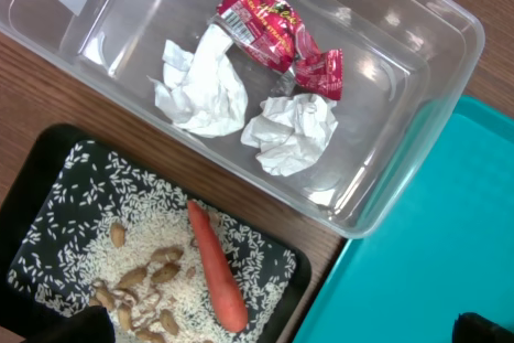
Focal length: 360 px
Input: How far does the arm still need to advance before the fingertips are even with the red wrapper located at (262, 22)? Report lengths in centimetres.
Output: 28.3 centimetres
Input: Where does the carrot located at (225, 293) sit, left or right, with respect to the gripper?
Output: left
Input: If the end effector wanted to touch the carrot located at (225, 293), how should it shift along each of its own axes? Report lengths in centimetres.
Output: left 5.4 centimetres, then down 15.0 centimetres, then forward 18.6 centimetres
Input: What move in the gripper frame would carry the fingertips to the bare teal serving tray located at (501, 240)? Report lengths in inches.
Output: right 8.8 inches, then down 5.0 inches, then forward 9.5 inches
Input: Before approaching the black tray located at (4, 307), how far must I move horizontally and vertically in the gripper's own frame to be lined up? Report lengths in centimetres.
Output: left 27.1 centimetres, then down 17.3 centimetres
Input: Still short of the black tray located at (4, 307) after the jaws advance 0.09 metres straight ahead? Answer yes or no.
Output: yes
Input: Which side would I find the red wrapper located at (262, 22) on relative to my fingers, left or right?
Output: left
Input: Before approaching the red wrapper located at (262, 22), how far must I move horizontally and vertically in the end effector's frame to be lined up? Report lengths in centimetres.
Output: left 2.0 centimetres, then up 7.4 centimetres
